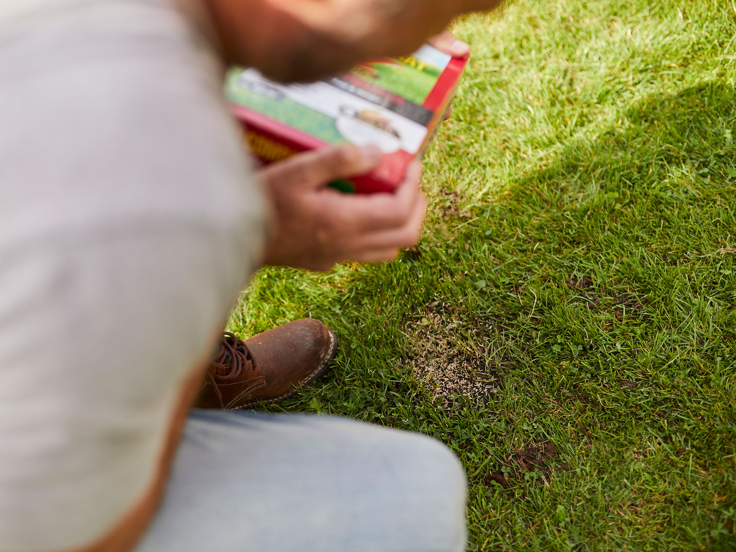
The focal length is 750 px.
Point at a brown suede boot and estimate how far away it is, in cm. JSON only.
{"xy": [266, 365], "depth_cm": 86.8}
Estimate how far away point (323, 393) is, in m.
0.896
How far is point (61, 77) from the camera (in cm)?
45.3
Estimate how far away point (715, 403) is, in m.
0.814
